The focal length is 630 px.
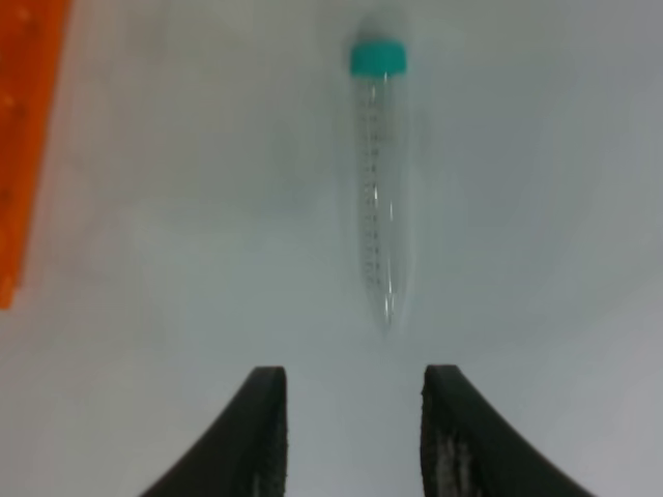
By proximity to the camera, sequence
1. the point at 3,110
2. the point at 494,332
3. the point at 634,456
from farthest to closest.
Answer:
the point at 494,332
the point at 3,110
the point at 634,456

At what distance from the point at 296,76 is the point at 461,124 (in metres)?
0.069

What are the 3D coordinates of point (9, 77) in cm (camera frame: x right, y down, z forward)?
(-11.6, -6.2, 22.8)

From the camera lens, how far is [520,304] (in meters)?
0.253

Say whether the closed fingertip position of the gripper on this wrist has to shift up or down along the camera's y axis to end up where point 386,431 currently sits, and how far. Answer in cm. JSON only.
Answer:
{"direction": "down", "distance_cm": 4.6}

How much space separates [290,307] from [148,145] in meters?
0.090

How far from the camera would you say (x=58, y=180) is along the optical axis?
27.0cm

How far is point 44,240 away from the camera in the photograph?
0.899 ft

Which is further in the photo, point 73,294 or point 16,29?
point 73,294

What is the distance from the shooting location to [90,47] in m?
0.263

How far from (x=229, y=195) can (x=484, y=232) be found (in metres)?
0.105

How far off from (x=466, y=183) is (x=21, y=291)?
19.6cm

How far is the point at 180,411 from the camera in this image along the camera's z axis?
274mm

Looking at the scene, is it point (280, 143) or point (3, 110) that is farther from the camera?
point (280, 143)

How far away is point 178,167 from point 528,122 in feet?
0.467

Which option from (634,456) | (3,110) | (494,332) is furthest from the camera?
(494,332)

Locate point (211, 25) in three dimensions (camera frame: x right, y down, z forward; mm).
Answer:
(-50, -91, 258)

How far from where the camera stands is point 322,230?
0.259 meters

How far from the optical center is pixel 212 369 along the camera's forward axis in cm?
27.1

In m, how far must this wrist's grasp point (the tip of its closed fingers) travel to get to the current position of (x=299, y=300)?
0.144

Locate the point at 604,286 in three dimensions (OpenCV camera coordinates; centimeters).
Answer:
(10.6, 1.5, 24.9)

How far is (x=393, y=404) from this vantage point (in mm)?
263

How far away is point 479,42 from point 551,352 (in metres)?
0.125

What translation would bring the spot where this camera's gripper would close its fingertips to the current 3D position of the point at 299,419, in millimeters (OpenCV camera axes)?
(-17, 43, 148)

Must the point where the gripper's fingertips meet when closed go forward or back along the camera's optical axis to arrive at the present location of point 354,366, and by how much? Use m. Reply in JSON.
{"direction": "forward", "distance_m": 0.143}

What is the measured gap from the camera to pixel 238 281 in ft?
0.871
